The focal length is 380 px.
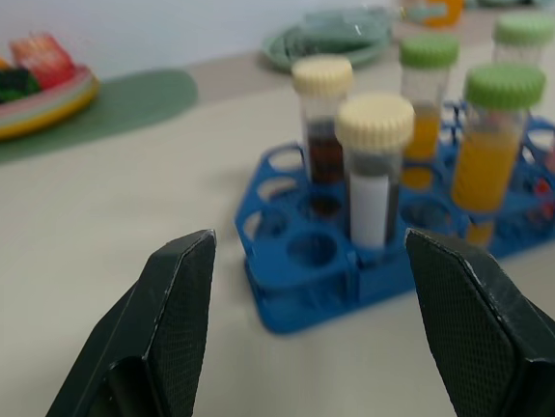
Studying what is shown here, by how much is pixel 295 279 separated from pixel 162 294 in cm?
12.4

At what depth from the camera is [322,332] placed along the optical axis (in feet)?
0.70

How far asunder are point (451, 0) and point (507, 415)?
0.69 meters

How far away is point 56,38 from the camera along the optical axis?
1.755 feet

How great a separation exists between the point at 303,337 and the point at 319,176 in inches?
3.83

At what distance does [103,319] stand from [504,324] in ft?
0.22

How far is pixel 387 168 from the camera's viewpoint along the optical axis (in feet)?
0.55

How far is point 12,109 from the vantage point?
42.9 cm

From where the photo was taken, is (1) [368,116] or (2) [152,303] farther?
(1) [368,116]

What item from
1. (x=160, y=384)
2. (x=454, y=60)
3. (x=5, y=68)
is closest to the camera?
(x=160, y=384)

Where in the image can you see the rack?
(305, 286)

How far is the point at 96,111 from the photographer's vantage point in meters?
0.51

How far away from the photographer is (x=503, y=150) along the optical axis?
7.33 inches

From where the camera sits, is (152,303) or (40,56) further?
(40,56)

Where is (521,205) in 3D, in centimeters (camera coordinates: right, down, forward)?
(13.7, -0.2, 21.4)

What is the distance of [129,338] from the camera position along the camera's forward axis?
61mm

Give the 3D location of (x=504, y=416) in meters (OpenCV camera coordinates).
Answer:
(0.037, 0.034, 0.062)

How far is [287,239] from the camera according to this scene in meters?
0.21
